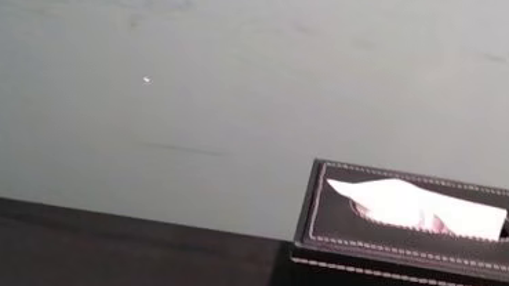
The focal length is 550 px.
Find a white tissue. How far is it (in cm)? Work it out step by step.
Position in the image: (400, 203)
Opposite edges: (334, 190), (503, 224)
Size in the image = √((503 - 334)² + (224 - 190)²) = 172 px
Real size ≈ 11.2 cm
Distance from the camera = focal length · real size / size in the image = 550 · 11.2 / 172 = 35.8 cm
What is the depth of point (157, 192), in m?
0.780
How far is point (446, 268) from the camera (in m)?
0.314
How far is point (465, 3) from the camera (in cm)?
61.7
